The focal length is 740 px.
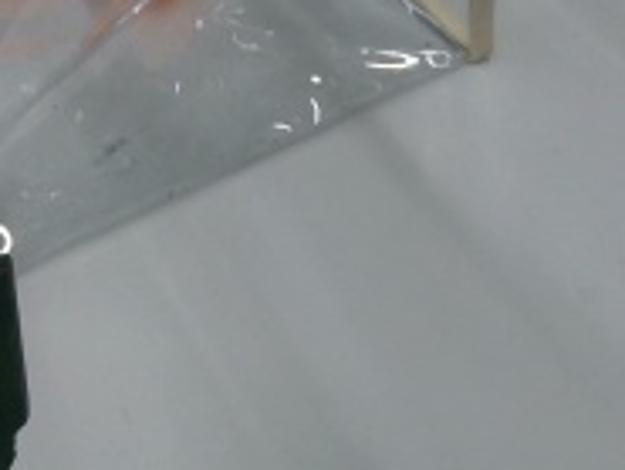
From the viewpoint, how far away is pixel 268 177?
28.4cm

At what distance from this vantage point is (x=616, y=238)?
26.8 cm

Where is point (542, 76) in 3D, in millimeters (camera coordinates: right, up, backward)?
(99, 68, -314)

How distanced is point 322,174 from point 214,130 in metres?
0.05

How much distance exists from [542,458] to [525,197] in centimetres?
9.9

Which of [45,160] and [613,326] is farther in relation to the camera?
[45,160]

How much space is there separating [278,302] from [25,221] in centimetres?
10.1

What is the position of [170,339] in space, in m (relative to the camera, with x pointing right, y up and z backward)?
(-0.048, -0.035, -0.247)

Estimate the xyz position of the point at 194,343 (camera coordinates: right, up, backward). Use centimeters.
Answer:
(-4.0, -3.6, -24.6)

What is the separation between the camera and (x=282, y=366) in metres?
0.24

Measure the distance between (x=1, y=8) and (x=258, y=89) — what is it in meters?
0.13

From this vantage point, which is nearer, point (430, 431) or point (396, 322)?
point (430, 431)

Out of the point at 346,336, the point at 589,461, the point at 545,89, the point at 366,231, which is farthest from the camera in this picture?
the point at 545,89

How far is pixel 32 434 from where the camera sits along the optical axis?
0.751 feet

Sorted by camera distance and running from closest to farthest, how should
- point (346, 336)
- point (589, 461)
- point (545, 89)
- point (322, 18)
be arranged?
point (589, 461)
point (346, 336)
point (545, 89)
point (322, 18)

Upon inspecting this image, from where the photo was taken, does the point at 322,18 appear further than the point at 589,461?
Yes

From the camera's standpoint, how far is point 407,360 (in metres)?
0.24

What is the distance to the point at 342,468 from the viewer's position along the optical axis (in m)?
0.22

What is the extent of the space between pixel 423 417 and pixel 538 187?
104 mm

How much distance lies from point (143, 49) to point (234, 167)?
0.08m

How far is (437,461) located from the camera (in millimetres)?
224

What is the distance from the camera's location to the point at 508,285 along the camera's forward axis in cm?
25.8

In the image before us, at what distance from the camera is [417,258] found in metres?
0.26
